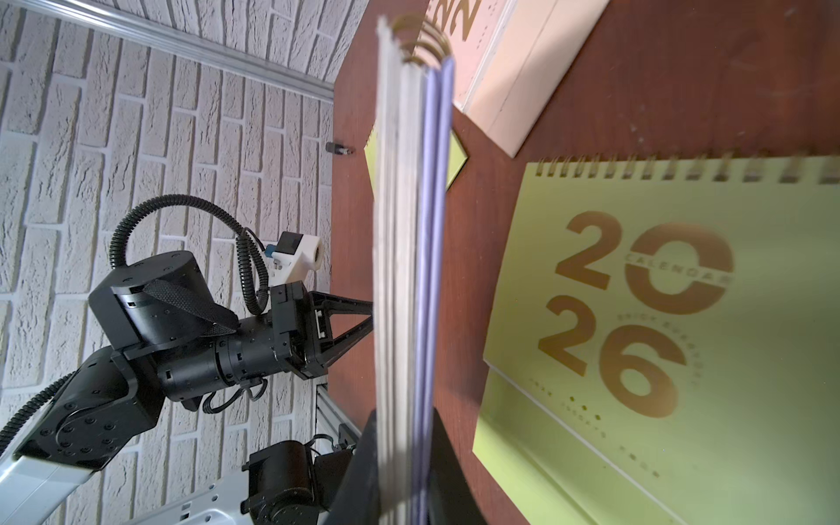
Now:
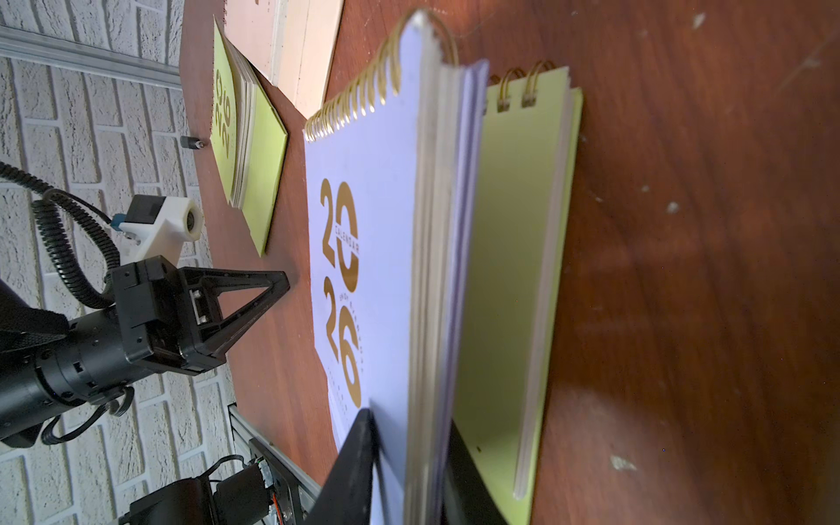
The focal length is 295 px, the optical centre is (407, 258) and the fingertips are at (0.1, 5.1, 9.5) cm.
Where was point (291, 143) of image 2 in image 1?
[468, 166]
